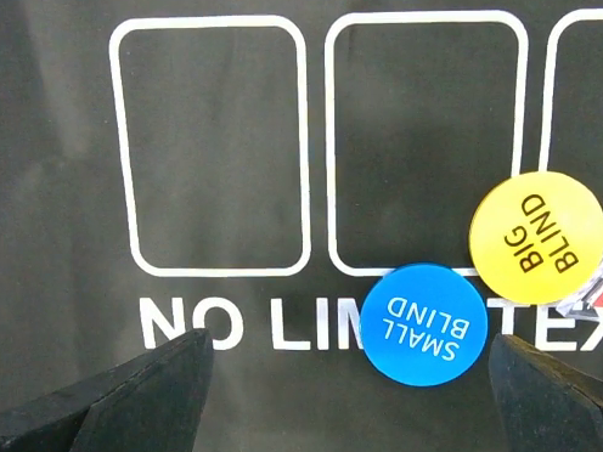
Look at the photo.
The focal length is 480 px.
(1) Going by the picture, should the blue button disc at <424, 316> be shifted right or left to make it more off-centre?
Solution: right
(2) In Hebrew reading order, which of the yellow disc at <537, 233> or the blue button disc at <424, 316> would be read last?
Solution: the blue button disc
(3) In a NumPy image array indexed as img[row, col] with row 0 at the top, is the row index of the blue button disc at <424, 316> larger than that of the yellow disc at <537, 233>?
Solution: yes
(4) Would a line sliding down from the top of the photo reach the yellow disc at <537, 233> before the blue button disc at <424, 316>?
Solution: yes
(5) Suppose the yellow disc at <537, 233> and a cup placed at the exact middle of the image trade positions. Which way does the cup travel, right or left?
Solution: right
